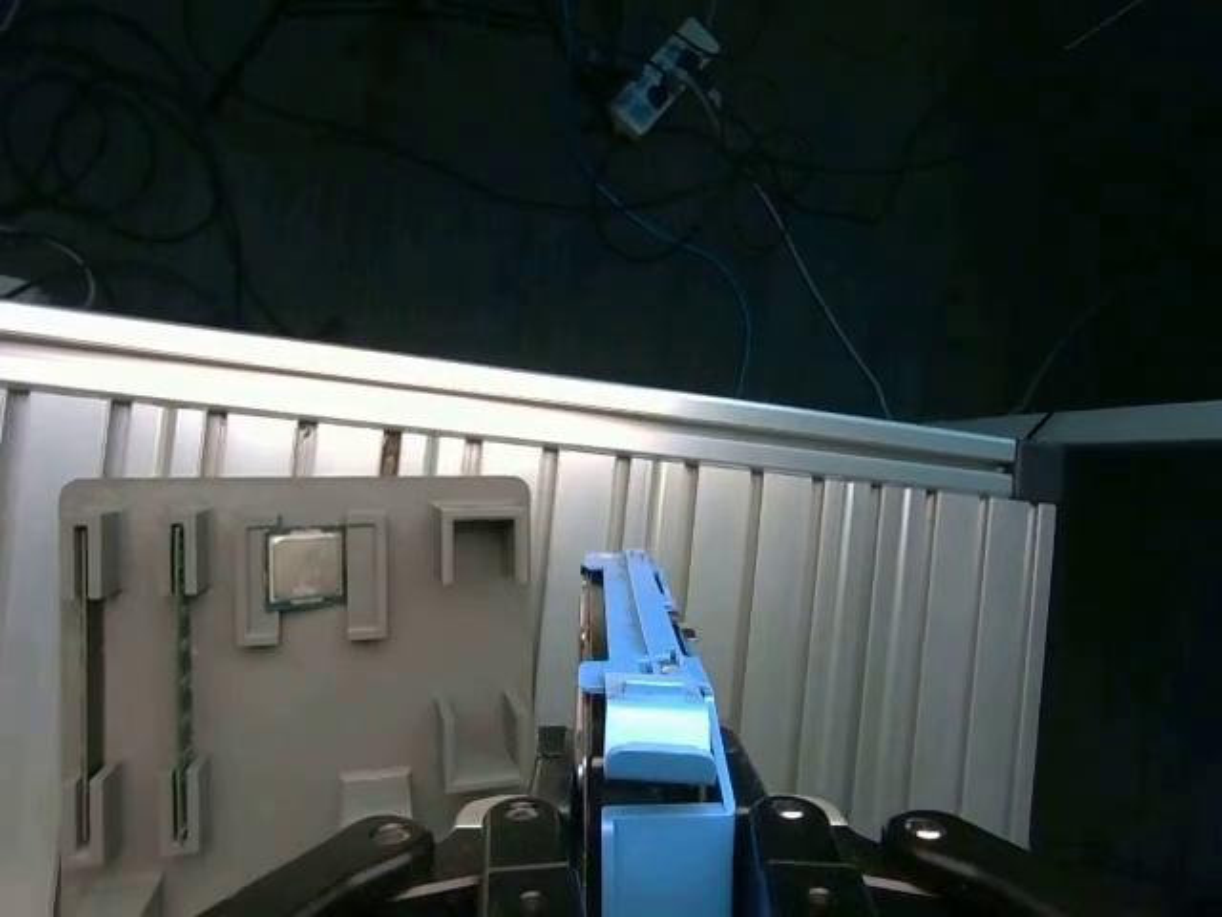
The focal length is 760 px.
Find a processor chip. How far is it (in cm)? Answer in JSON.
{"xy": [302, 568], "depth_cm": 34.4}
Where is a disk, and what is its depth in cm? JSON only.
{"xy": [642, 648], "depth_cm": 15.1}
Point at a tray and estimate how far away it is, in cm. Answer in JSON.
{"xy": [287, 746], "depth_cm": 34.9}
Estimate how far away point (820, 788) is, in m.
0.438
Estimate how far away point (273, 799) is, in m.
0.348
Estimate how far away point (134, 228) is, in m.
1.068
